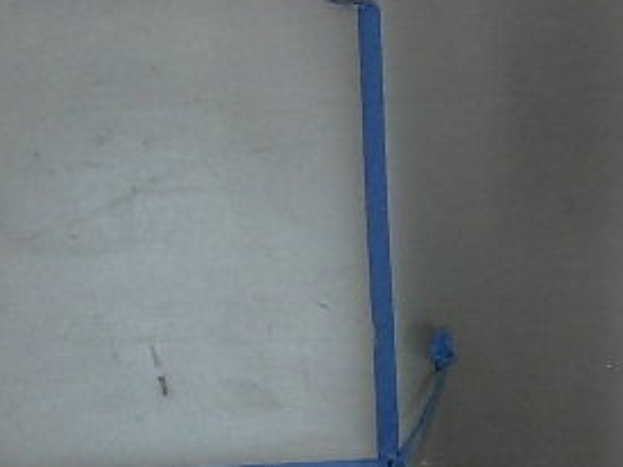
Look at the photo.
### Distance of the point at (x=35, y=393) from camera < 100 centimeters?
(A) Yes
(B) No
(A)

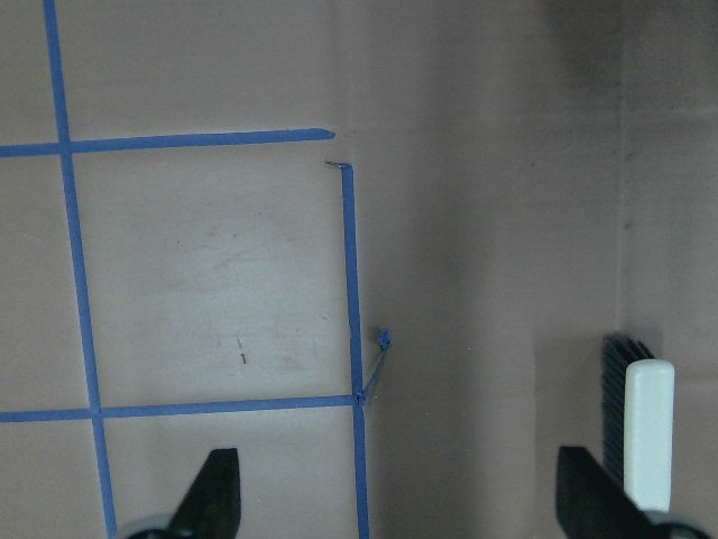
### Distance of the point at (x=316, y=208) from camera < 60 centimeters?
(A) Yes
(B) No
(A)

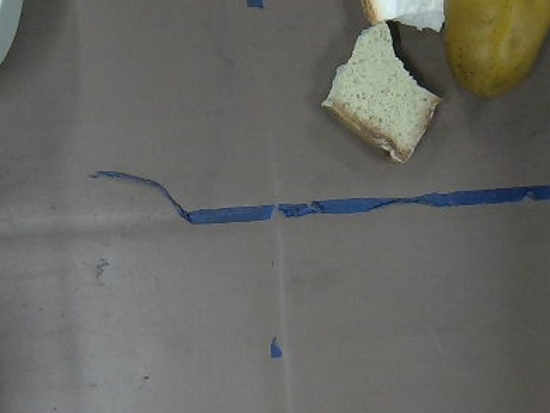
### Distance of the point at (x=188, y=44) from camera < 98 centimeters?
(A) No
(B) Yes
(B)

